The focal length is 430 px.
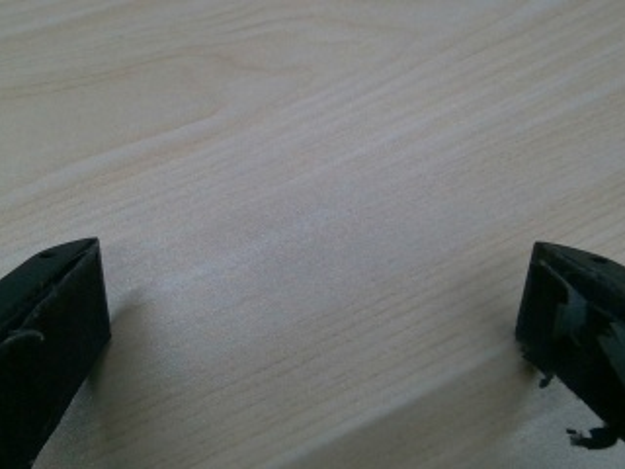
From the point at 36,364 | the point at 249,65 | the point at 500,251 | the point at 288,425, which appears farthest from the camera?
the point at 249,65

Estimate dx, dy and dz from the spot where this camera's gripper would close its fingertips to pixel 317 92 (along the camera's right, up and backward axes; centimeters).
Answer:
(0.2, 5.1, -1.8)

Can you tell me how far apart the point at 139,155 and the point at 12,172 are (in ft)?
0.118

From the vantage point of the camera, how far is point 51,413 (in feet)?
0.215

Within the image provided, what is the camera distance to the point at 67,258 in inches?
2.85

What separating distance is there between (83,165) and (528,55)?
0.472 ft

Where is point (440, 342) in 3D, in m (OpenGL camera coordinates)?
(0.029, -0.025, -0.101)

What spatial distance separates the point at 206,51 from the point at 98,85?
36mm

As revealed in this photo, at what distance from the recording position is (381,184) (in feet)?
0.390

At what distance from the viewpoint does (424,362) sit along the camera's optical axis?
0.322ft

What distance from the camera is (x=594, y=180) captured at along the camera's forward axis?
124 millimetres

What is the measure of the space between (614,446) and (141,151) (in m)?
0.132

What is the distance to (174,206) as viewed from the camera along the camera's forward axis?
11.1 cm

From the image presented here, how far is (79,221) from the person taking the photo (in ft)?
0.351

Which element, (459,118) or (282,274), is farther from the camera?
(459,118)

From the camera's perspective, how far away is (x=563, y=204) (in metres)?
0.120

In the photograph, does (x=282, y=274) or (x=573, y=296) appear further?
(x=282, y=274)

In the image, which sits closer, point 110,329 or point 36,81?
point 110,329

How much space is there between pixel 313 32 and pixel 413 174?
0.206 ft

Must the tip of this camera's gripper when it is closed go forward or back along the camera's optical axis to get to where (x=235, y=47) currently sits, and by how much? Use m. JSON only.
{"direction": "forward", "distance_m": 0.024}

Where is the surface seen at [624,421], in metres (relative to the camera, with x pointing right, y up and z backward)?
(0.047, -0.028, -0.069)

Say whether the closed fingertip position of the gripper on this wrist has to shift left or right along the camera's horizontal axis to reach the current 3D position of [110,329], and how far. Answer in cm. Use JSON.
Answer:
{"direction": "left", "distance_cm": 4.6}

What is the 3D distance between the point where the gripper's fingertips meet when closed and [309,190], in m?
0.020

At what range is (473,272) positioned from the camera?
109 mm

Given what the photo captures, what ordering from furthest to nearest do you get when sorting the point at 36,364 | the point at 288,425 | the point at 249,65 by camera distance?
the point at 249,65
the point at 288,425
the point at 36,364

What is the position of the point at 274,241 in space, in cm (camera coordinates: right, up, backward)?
(-1.0, -0.2, -10.9)

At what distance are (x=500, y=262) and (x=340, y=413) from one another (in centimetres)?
5.5
